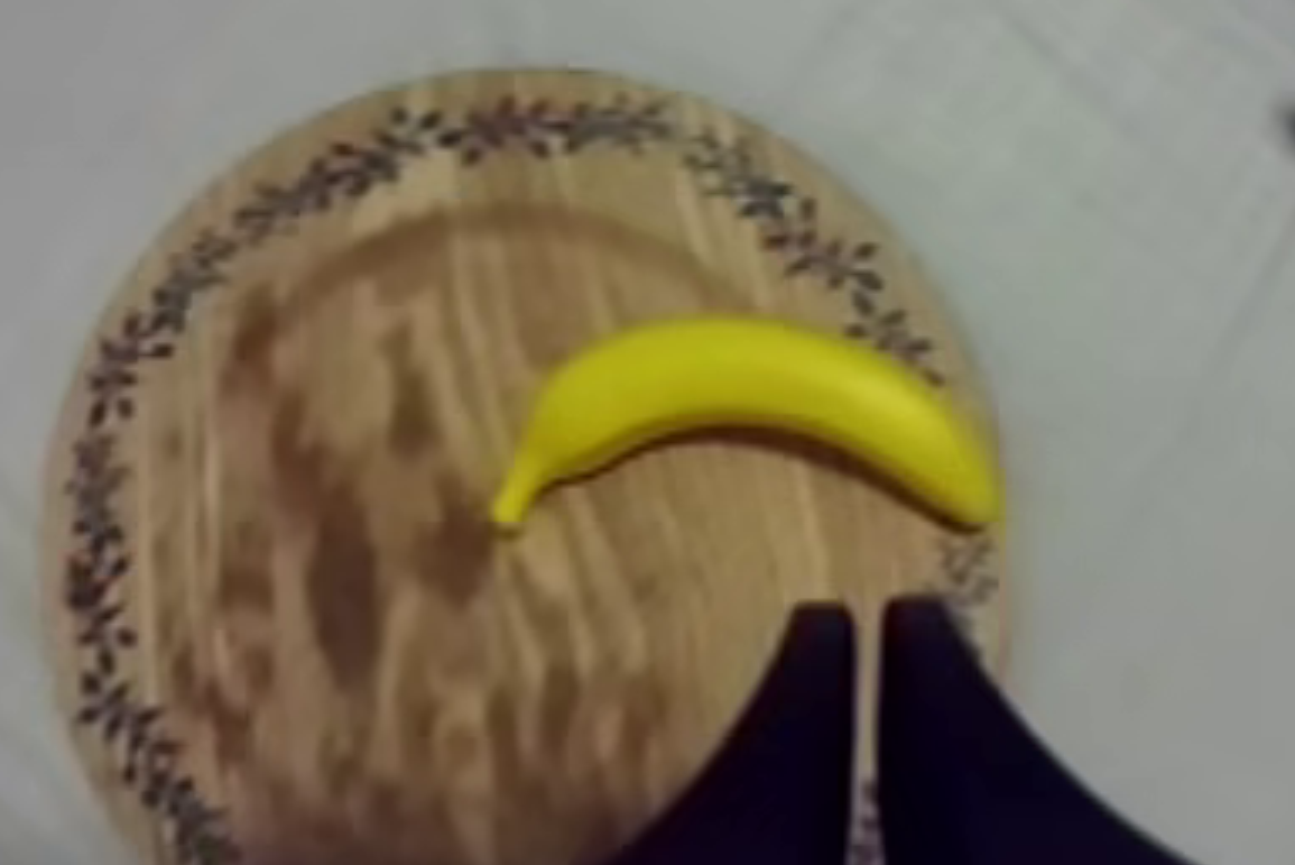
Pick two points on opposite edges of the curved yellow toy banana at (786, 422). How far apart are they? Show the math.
Real span ≈ 13.5 cm
Edges: (529, 422), (967, 422)
Span in pixels = 967 - 529 = 438 px
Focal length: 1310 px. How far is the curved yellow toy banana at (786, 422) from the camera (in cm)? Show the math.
Depth = focal length × real span / span in pixels = 1310 × 13.5 / 438 = 40.4 cm
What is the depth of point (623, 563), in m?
0.400
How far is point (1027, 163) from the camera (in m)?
0.460
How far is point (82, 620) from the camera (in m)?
0.371
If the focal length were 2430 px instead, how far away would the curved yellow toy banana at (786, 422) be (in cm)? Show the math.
Depth = focal length × real span / span in pixels = 2430 × 13.5 / 438 = 74.9 cm
